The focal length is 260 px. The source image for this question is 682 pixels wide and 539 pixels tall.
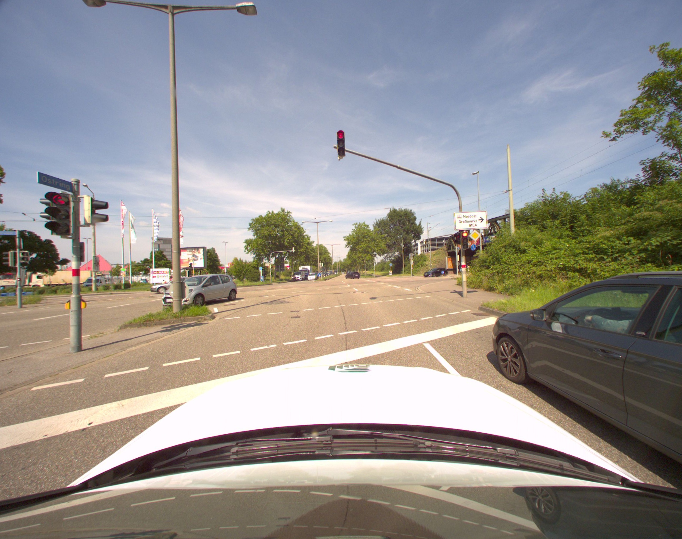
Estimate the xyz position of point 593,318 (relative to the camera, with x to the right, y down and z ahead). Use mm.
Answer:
(2295, 464, 2359)

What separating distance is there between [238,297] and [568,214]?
958 inches

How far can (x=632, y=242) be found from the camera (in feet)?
30.7

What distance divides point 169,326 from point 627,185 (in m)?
24.0

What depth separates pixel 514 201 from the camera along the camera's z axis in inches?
719

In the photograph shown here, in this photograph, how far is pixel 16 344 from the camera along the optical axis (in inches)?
243

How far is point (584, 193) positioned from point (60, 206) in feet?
83.4

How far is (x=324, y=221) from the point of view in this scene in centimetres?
4449

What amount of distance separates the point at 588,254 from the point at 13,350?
17.1 meters

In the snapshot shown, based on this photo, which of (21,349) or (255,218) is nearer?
(21,349)

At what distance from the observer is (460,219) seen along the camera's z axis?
39.9 feet

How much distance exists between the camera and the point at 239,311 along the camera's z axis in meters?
10.00

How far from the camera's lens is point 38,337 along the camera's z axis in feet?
22.6

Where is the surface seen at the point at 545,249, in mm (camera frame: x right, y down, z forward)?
(9940, -888, 12678)

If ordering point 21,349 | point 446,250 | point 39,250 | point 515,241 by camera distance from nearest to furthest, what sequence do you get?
point 21,349 → point 515,241 → point 39,250 → point 446,250

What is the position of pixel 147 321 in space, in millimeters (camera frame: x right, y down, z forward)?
(-5802, 1551, 7478)

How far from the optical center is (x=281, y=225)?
46.5 meters

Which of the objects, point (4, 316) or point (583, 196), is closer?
point (4, 316)

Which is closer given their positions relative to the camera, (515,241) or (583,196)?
(515,241)

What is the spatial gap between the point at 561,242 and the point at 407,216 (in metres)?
51.5

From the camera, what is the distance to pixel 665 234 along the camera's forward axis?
25.8ft

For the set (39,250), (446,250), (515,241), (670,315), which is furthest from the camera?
(446,250)

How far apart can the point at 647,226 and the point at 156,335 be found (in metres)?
16.0
